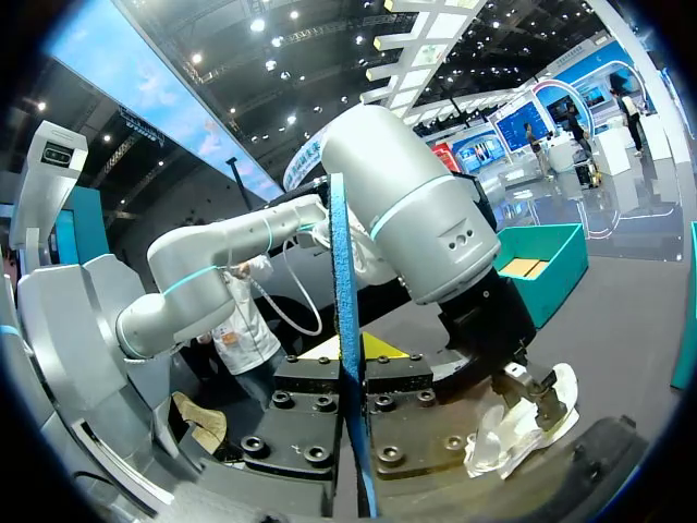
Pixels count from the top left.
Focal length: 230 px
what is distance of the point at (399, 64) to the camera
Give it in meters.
The point at (399, 64) lies at roughly 4.63 meters from the camera.
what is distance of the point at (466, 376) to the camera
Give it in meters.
The point at (466, 376) lies at roughly 0.15 meters from the camera.
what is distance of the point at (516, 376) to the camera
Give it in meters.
The point at (516, 376) lies at roughly 0.13 meters from the camera.
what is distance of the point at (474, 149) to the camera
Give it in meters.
The point at (474, 149) lies at roughly 6.10 meters from the camera.
